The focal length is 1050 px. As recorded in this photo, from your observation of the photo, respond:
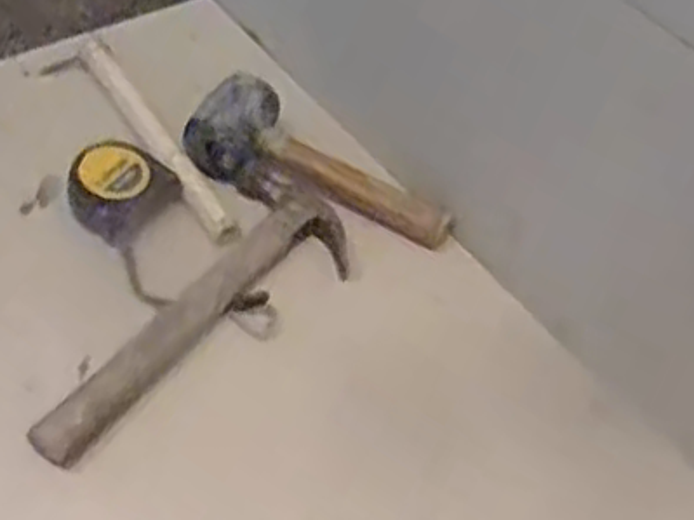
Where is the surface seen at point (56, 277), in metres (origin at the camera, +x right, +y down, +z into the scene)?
(-0.222, 0.013, 0.795)

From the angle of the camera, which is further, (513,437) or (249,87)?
(249,87)

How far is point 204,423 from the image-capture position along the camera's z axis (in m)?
0.734

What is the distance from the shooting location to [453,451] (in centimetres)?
75.5

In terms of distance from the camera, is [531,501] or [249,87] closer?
[531,501]

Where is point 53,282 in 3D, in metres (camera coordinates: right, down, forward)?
(-0.224, 0.017, 0.791)

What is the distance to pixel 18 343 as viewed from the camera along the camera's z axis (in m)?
0.756

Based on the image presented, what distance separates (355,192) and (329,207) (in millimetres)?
29

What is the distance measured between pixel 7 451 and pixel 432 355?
12.67 inches

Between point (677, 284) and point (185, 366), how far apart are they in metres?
0.368

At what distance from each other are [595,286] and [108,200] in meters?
0.390

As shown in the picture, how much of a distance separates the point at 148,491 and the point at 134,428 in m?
0.047

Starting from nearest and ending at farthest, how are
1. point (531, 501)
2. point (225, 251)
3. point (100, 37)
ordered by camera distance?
point (531, 501) < point (225, 251) < point (100, 37)

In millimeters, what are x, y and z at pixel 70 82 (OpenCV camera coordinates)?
(-250, -160, 940)

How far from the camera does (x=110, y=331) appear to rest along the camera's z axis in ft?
2.563

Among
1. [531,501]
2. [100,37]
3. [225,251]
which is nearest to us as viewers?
[531,501]

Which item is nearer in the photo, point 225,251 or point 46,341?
point 46,341

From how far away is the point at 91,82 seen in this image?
3.092 feet

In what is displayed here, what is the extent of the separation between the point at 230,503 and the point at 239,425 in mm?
62

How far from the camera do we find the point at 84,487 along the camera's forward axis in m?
0.693

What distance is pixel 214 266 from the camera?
81.8cm

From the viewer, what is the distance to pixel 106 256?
81.4cm

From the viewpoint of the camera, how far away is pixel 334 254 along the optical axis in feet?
2.820
